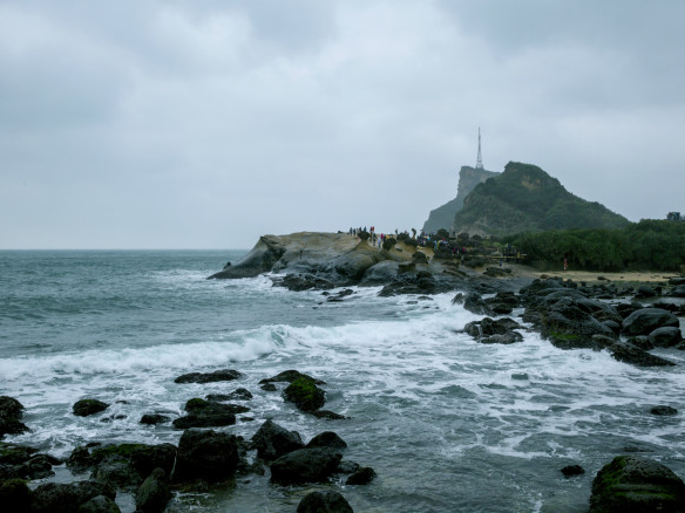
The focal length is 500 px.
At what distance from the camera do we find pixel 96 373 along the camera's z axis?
48.2 ft

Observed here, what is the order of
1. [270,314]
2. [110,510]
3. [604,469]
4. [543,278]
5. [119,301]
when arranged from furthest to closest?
1. [543,278]
2. [119,301]
3. [270,314]
4. [604,469]
5. [110,510]

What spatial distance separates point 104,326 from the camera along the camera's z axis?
2409cm

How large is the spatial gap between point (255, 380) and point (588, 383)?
29.5 ft

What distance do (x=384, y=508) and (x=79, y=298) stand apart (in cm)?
3527

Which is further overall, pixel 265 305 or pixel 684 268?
pixel 684 268

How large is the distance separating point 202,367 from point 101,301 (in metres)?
22.0

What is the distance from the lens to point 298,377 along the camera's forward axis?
13448 mm

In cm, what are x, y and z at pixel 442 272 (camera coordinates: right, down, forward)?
(870, 138, 4342)

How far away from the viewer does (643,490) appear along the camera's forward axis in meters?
6.41

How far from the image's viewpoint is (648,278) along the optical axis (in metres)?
42.8

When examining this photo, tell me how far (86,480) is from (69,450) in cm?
233

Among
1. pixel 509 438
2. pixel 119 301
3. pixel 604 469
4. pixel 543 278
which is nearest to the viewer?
pixel 604 469

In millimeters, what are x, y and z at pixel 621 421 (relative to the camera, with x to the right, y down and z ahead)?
(5678, 3360, 10189)

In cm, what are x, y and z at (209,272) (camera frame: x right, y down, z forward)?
(-1989, 238, 7486)

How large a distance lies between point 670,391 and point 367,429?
311 inches

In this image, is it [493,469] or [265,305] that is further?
[265,305]

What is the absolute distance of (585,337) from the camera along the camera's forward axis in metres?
17.0

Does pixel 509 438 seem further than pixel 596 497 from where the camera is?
Yes

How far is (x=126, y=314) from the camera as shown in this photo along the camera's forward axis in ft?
93.1

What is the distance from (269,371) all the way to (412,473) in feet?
26.3

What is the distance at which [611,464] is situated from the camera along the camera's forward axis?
7260 millimetres

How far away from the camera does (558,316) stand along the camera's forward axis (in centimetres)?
1884
